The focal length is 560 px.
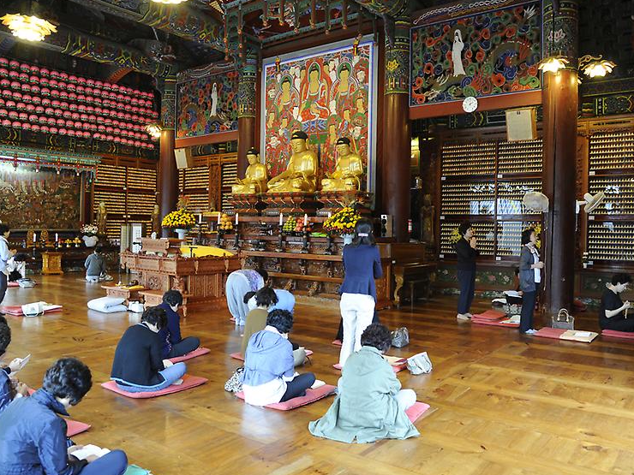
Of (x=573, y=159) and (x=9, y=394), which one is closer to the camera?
(x=9, y=394)

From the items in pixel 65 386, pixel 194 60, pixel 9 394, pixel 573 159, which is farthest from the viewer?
pixel 194 60

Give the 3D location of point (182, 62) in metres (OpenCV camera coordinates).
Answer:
(-2.85, -3.72, 11.80)

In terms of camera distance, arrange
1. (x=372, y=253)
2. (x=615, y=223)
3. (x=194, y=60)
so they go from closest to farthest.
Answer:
(x=372, y=253) → (x=615, y=223) → (x=194, y=60)

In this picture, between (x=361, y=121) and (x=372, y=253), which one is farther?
(x=361, y=121)

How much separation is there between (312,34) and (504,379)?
7599 millimetres

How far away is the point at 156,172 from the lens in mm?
14668

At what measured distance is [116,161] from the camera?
45.3 ft

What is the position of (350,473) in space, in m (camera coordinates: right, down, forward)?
(0.16, 1.12, 2.63)

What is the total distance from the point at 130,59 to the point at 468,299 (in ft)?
27.2

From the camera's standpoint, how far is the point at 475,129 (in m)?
9.53

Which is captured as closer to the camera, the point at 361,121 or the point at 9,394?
the point at 9,394

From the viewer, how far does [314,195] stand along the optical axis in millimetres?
9141

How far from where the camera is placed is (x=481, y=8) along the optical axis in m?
7.93

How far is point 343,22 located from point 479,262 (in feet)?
14.7

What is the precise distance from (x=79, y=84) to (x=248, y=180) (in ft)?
18.7

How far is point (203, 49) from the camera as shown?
1186 cm

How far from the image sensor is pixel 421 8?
8543 mm

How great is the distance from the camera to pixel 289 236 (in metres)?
8.86

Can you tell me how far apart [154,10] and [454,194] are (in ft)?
19.4

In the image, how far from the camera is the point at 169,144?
39.8 feet

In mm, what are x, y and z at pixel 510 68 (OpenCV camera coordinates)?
(2710, -2368, 7731)

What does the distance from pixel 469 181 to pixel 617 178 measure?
229 centimetres
